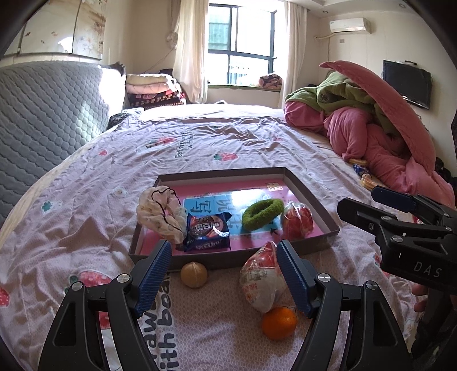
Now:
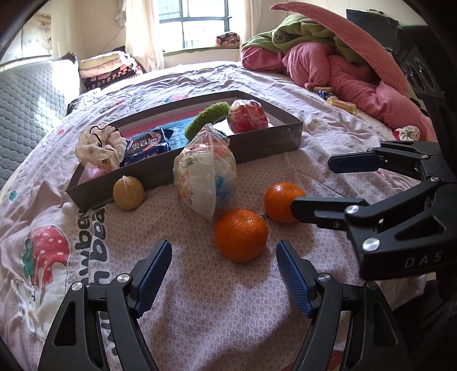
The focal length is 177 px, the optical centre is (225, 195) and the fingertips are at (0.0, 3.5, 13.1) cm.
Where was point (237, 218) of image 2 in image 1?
[281, 316]
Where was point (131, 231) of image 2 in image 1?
[195, 306]
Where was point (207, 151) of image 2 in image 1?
[272, 271]
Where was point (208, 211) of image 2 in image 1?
[263, 310]
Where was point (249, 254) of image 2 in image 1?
[282, 336]
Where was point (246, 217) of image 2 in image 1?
[287, 315]
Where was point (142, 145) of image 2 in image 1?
[205, 227]
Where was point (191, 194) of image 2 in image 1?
[255, 299]
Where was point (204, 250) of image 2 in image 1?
[251, 328]
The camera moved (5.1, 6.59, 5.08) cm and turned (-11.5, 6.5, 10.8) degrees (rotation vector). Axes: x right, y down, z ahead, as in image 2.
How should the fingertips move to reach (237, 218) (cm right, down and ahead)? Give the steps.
Same point in image 1: (281, 316)
Lens distortion: too large to triangulate
Estimated depth ≈ 12.2 cm
Right of the camera = (x - centre x) * depth / focal length = (237 - 225) * 12.2 / 177 = 0.8 cm
Down from the camera = (y - centre y) * depth / focal length = (218 - 195) * 12.2 / 177 = 1.6 cm
Offset = (right, down, depth) - fingertips = (0.8, 1.6, 12.2) - (0.0, 3.5, 13.1) = (0.8, -1.9, -0.9) cm
Would closing now pinch that exact spot? no
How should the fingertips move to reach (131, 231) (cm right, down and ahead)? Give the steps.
Same point in image 1: (195, 306)
Lens distortion: too large to triangulate
Estimated depth ≈ 14.2 cm
Right of the camera ≈ -8.5 cm
Down from the camera ≈ 3.2 cm
Offset = (right, down, depth) - fingertips = (-8.5, 3.2, 14.2) - (0.0, 3.5, 13.1) = (-8.5, -0.3, 1.1) cm
Would closing now pinch that exact spot? no
